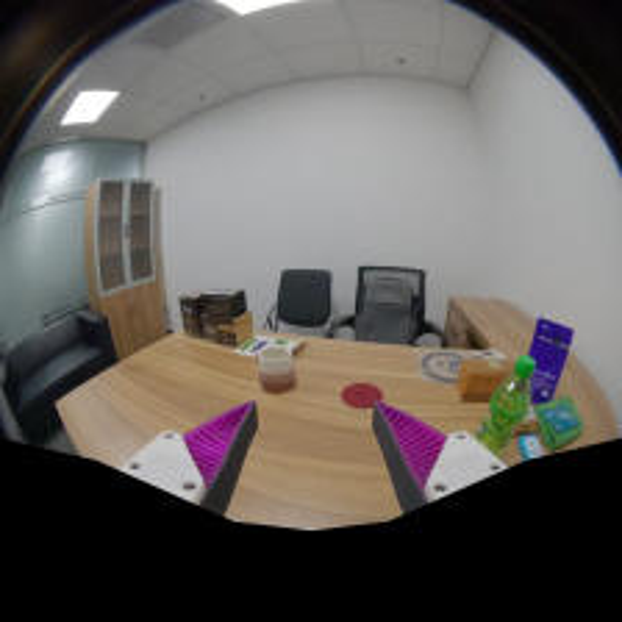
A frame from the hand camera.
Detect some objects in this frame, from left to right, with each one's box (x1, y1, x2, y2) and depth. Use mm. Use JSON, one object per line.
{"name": "wooden cabinet", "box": [83, 180, 167, 358], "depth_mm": 1731}
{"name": "dark brown box", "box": [178, 292, 203, 336], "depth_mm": 739}
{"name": "dark brown box", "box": [200, 289, 247, 317], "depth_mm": 689}
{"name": "dark brown box", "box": [200, 311, 253, 347], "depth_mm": 702}
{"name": "white and brown cup", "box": [258, 347, 294, 394], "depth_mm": 490}
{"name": "black office chair", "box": [264, 269, 333, 330], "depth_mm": 1648}
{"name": "black office chair", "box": [325, 267, 447, 347], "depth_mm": 1264}
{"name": "red round coaster", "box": [342, 383, 383, 408], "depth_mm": 485}

